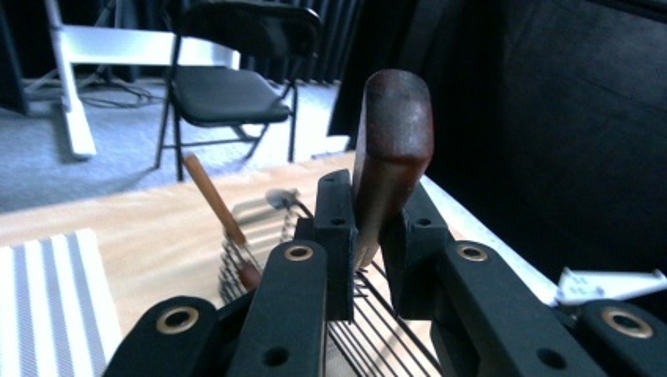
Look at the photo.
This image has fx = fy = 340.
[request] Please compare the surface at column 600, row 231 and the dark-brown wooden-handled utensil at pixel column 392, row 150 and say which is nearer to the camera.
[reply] The dark-brown wooden-handled utensil at pixel column 392, row 150
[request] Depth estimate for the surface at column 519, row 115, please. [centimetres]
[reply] 121.7cm
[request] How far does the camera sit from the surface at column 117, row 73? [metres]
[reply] 1.747m
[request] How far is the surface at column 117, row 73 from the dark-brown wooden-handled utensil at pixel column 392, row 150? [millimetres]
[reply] 2106mm
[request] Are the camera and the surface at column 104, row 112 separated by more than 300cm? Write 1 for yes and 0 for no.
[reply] 0
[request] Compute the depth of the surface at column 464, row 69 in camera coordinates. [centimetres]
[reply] 136.4cm
